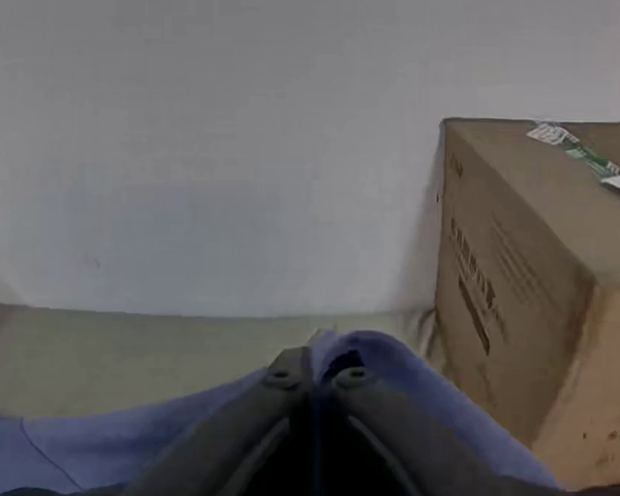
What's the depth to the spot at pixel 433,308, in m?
About 1.084 m.
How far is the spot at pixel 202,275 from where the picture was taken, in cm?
106.8 cm, roughly.
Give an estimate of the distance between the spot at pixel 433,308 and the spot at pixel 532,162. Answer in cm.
About 55.4 cm apart.
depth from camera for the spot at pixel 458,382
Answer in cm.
About 84.4 cm.
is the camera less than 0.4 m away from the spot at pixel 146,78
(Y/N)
N
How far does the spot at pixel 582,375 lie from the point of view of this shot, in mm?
About 400 mm from the camera.
